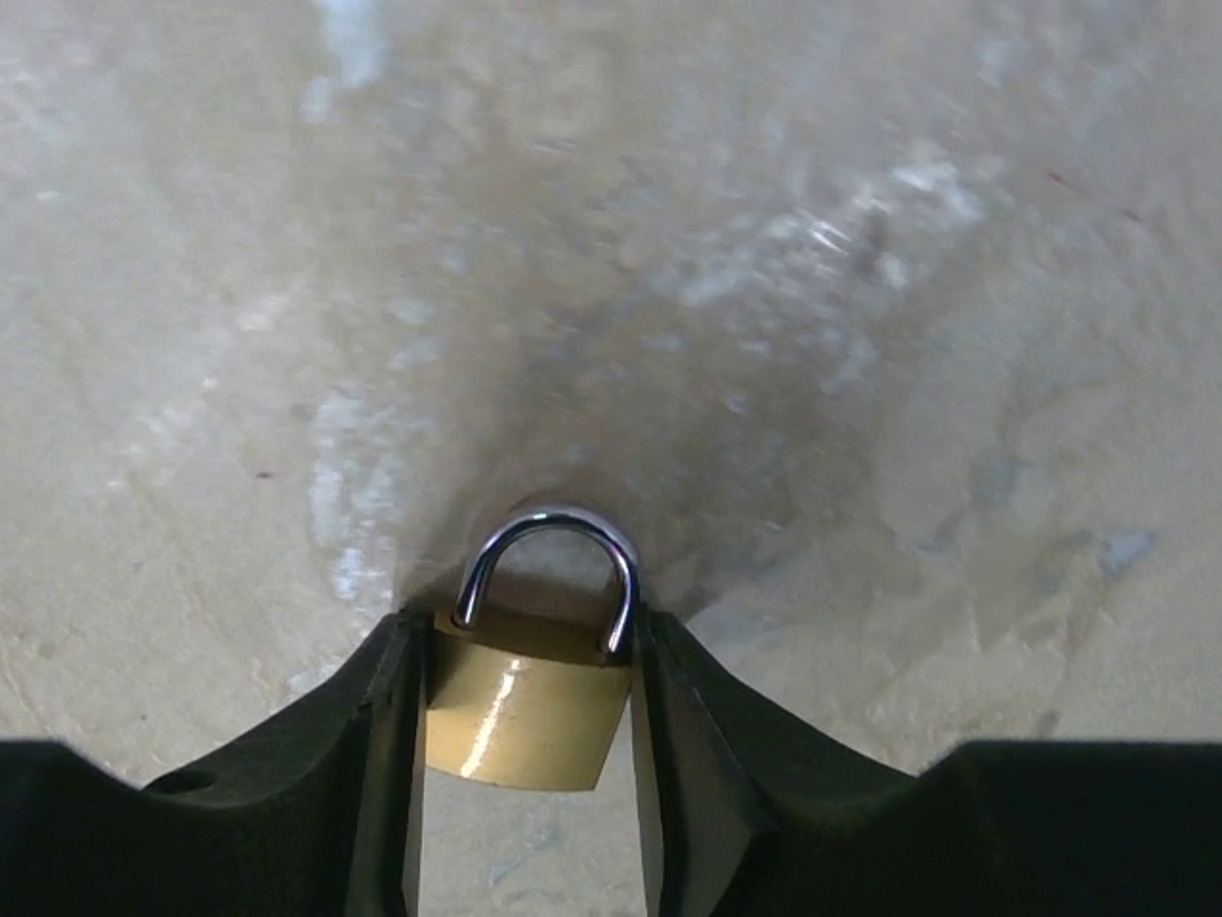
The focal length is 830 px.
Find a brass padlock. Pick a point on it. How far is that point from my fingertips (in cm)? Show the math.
Where the fingertips would meet: at (535, 616), depth ~ 14.8 cm
Brass padlock: at (527, 677), depth ~ 14.1 cm
Forward = object depth - fingertip depth = 14.1 - 14.8 = -0.7 cm
Right of the fingertips ~ -0.1 cm
Down from the fingertips ~ 0.9 cm
Distance = sqrt(forward**2 + right**2 + down**2) = sqrt((-0.7)**2 + (-0.1)**2 + 0.9**2) = 1.1 cm
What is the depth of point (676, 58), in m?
0.11
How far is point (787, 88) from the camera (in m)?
0.11
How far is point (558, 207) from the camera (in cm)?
11.7
